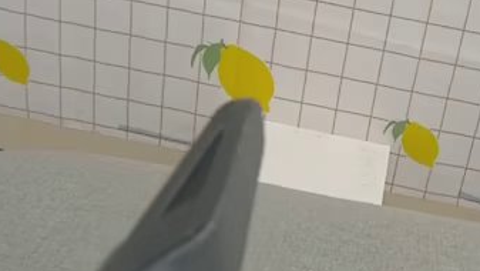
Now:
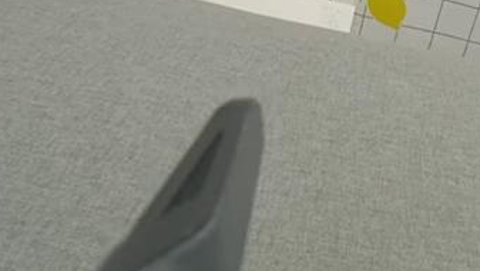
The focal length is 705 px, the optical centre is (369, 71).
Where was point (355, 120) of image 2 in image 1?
out of view
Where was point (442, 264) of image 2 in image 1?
out of view
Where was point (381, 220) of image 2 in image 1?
out of view
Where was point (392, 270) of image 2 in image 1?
out of view
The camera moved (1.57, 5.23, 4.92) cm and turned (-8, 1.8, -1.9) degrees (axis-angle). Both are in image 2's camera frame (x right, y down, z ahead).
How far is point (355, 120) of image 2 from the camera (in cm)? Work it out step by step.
Same point in image 1: out of view, so can't triangulate
Depth ~ 33.3 cm
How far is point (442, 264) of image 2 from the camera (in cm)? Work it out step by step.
Same point in image 1: out of view, so can't triangulate
Depth ~ 26.3 cm
